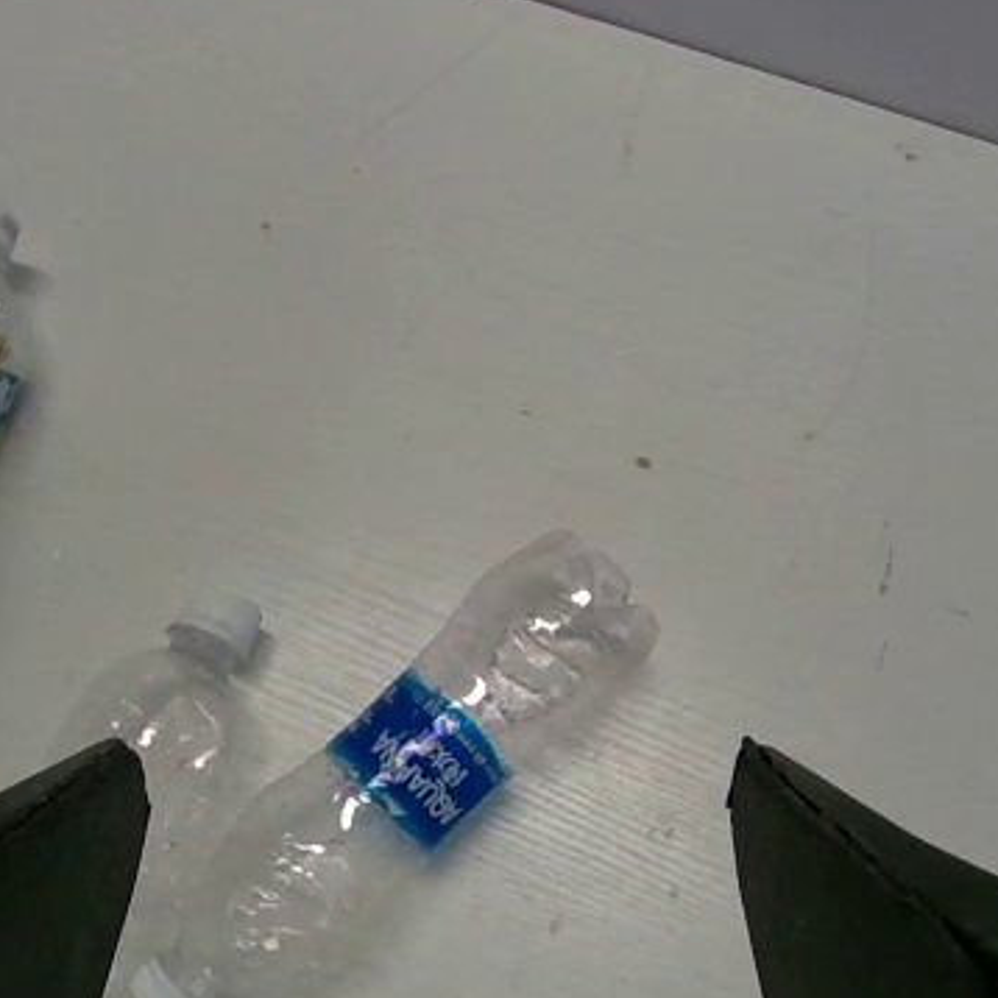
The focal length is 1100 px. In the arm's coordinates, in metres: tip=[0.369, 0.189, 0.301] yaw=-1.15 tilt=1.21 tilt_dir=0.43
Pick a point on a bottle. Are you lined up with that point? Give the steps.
Bottle: pixel (294, 893)
Going straight down, the gripper lands at: (479, 925)
Offset right in the image: about -0.072 m
Offset up in the image: about 0.011 m
Image right, in the arm's axes = (cos(yaw), sin(yaw)) = (cos(-1.15), sin(-1.15)) = (0.408, -0.913)
Image up, in the arm's axes = (-sin(yaw), cos(yaw)) = (0.913, 0.408)
Move = offset right * image right + offset up * image up = -0.072 * (0.408, -0.913) + 0.011 * (0.913, 0.408) = (-0.019, 0.070) m
New position = tip + move = (0.369, 0.189) + (-0.019, 0.070) = (0.350, 0.259) m
Length of the move = sqrt((-0.019)^2 + 0.070^2) = 0.073 m
Lined up (within 0.02 m)? 0.073 >= 0.02, so no
